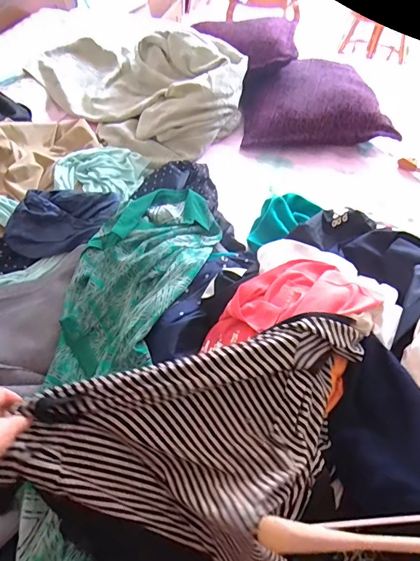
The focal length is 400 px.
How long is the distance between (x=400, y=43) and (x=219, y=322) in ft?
7.73

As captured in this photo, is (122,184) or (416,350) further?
(122,184)

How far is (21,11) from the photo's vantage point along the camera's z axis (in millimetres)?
1569

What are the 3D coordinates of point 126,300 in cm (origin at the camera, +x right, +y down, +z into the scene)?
(-15.2, 3.6, 73.2)

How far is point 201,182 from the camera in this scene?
3.246 ft

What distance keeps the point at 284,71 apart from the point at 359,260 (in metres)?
0.71

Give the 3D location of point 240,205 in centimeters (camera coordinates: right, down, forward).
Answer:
(7.9, -19.3, 102.4)

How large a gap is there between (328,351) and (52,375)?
451 millimetres

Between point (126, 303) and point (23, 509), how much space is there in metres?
0.35

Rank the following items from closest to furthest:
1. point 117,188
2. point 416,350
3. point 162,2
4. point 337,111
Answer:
point 416,350, point 117,188, point 337,111, point 162,2

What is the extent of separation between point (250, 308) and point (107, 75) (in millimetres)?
1093

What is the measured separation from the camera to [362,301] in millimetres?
660

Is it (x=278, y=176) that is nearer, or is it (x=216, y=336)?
(x=216, y=336)

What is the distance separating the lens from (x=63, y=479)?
1.625 ft

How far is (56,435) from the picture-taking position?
1.659 ft

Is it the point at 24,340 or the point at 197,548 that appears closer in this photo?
the point at 197,548

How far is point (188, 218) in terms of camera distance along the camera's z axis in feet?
2.80

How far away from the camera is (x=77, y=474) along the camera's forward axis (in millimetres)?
509

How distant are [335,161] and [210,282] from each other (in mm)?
627

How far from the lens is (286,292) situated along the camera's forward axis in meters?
0.70

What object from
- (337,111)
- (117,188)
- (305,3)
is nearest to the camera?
(117,188)

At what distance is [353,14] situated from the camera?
7.742 ft

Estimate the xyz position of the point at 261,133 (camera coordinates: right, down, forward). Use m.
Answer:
(0.150, -0.423, 1.150)
